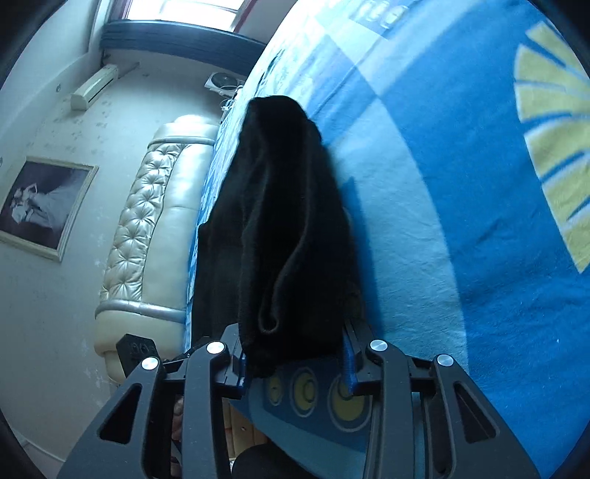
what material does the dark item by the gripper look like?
Soft black fabric
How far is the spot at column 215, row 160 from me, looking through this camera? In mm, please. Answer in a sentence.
It's about 1209 millimeters away.
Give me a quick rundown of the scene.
It's a wide-angle view inside what looks like a bedroom, with the gripper's two dark fingers at a bunched black cloth. The cloth is on a blue patterned sheet, and a padded headboard and a framed picture on a pale wall are off to the left.
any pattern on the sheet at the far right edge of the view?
Yes, there's a pale yellow shape split into petal-like segments on the blue.
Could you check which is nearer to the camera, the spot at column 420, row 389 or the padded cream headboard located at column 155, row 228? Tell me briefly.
The spot at column 420, row 389, it seems.
